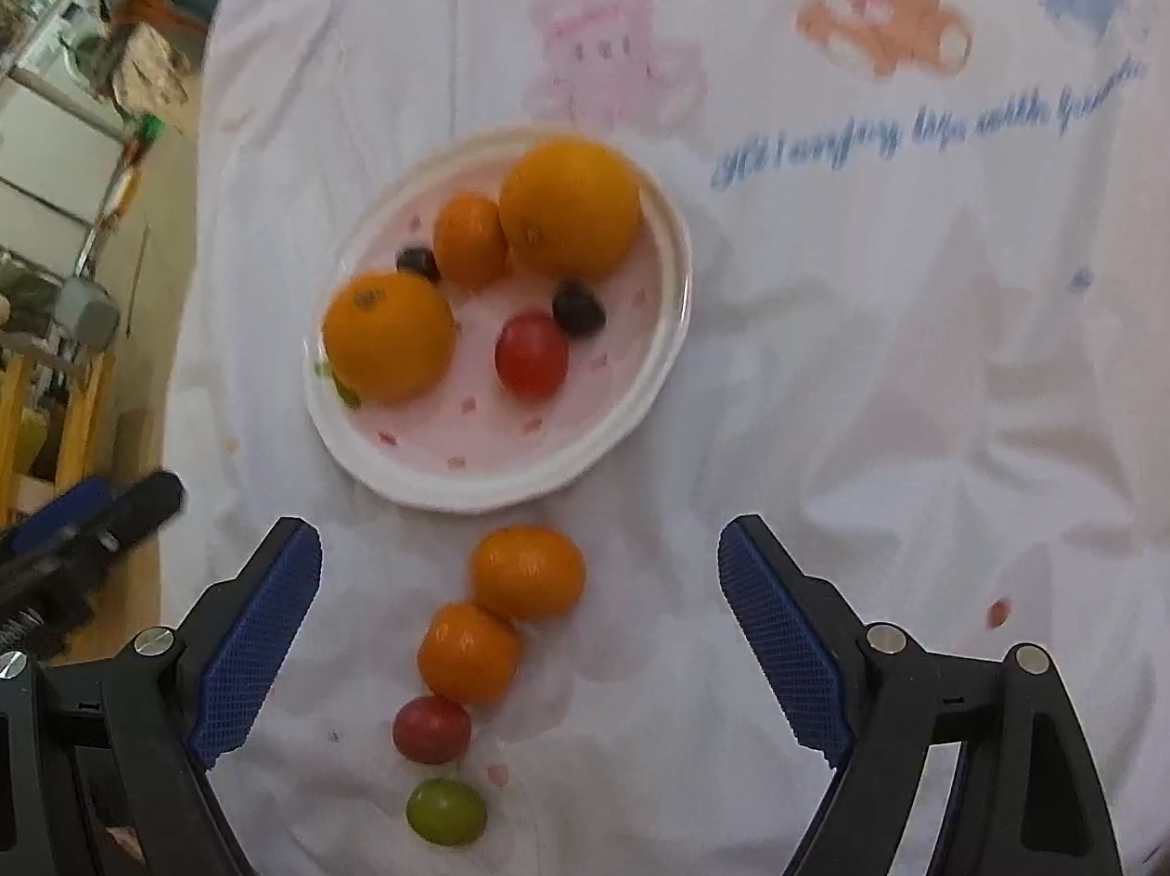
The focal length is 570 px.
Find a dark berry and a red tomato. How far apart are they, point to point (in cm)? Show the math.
Dark berry: at (580, 316), depth ≈ 24.5 cm
Red tomato: at (533, 345), depth ≈ 23.9 cm
Difference across the image ≈ 2.4 cm
Depth difference = 24.5 - 23.9 = 0.6 cm
Straight-line distance = sqrt(difference across the image^2 + depth difference^2) = sqrt(2.4^2 + 0.6^2) = 2.5 cm
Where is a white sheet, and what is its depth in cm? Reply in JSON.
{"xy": [987, 370], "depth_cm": 16.6}
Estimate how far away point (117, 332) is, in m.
1.547
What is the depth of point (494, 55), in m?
0.332
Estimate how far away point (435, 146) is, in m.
0.325
